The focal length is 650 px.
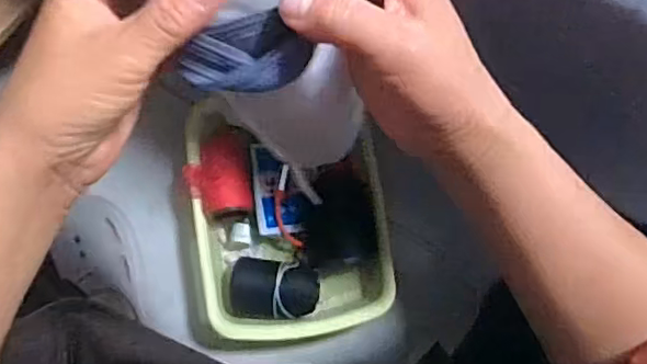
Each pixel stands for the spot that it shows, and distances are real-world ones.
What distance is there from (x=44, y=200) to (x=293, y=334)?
1.636 ft

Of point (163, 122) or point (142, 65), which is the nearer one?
point (142, 65)

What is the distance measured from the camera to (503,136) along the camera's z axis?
28.0cm

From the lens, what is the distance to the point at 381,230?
76.9 centimetres

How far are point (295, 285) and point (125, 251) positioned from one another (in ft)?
0.687

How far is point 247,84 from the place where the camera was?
289mm

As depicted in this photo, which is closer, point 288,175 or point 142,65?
point 142,65

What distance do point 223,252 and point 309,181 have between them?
13.9cm

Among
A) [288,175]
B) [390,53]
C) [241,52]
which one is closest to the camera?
[390,53]

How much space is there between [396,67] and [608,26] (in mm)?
249

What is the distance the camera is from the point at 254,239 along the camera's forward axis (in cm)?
77.8

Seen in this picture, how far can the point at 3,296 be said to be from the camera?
0.932 ft

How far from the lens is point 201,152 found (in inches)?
29.56

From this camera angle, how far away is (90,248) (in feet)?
2.452

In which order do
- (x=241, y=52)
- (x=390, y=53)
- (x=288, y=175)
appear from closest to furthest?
(x=390, y=53) → (x=241, y=52) → (x=288, y=175)

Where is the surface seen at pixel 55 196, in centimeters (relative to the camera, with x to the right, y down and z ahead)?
(-11.6, 0.6, 28.1)

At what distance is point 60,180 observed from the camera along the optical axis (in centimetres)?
27.6

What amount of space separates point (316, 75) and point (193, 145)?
1.545 feet

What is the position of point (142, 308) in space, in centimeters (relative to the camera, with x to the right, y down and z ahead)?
(-21.8, 15.2, 77.8)

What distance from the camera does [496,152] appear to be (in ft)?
0.924

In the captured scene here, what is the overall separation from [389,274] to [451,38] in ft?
1.695

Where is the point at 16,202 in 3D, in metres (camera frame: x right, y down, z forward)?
(-0.127, 0.008, 0.268)
